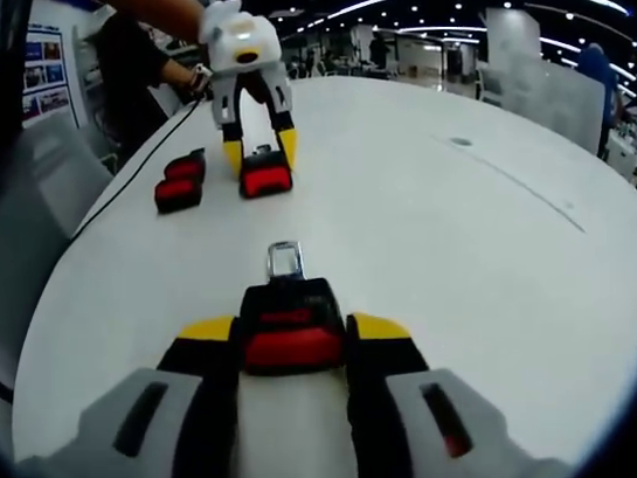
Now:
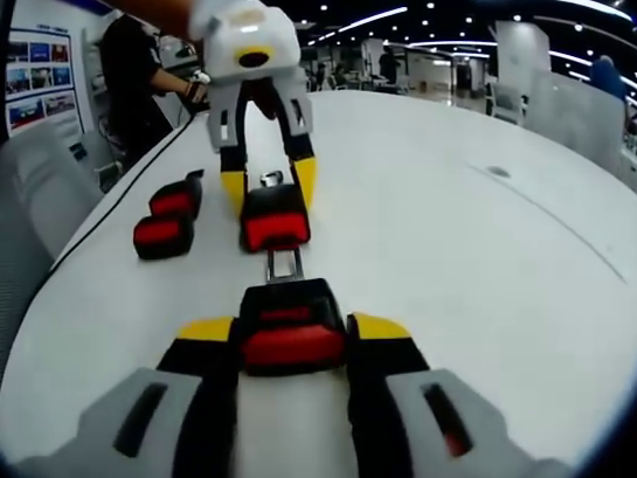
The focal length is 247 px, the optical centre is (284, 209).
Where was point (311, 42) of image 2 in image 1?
[300, 29]
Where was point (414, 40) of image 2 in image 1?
[404, 25]
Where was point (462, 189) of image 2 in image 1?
[427, 155]
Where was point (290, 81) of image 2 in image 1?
[274, 72]
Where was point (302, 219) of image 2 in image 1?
[287, 172]
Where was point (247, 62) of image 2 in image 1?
[242, 60]
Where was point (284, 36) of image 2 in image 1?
[269, 40]
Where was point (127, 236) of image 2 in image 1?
[144, 202]
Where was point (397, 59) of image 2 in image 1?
[387, 44]
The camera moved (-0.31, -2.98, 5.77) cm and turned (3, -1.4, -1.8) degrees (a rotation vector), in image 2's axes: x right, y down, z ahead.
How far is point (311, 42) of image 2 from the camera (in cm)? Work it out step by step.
Match in image 1: (300, 29)
Lens distortion: too large to triangulate
Depth ≈ 519.8 cm
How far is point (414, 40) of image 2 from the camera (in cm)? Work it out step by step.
Match in image 1: (404, 25)
Lens distortion: too large to triangulate
Depth ≈ 430.3 cm
